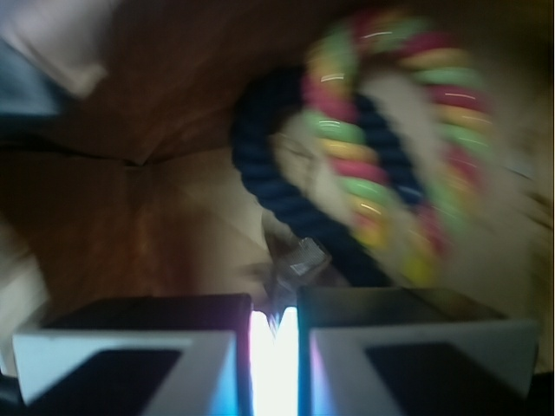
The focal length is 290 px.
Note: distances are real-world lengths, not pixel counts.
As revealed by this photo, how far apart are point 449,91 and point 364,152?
0.043 m

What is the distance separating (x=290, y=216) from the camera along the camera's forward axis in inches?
5.16

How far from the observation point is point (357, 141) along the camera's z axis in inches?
4.62

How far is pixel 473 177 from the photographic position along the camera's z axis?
4.39 inches

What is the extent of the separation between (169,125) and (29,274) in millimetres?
93

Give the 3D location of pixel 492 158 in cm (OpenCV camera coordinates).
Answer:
(10.0, -2.4, 11.8)

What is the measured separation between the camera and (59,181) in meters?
0.104

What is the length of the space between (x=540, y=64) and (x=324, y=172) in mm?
107

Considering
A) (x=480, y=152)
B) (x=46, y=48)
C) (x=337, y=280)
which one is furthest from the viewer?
(x=337, y=280)

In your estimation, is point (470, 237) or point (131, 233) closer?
point (470, 237)

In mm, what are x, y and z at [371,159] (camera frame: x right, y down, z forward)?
(46, -22, 120)

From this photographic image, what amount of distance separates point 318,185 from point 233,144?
0.045m

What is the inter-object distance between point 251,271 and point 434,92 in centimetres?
11.9

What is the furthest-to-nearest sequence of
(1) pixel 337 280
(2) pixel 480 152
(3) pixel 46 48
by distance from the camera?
(1) pixel 337 280
(2) pixel 480 152
(3) pixel 46 48

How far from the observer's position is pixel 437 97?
0.388 feet

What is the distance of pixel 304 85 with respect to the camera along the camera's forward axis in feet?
0.411

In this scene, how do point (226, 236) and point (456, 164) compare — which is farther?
point (226, 236)

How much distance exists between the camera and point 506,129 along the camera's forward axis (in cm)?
11.5

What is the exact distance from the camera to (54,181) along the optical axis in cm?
10.1

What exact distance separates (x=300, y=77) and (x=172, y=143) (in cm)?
7.5

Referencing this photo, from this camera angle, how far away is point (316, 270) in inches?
5.45

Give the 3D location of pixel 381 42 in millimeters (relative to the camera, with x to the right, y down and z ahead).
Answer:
(45, -65, 106)
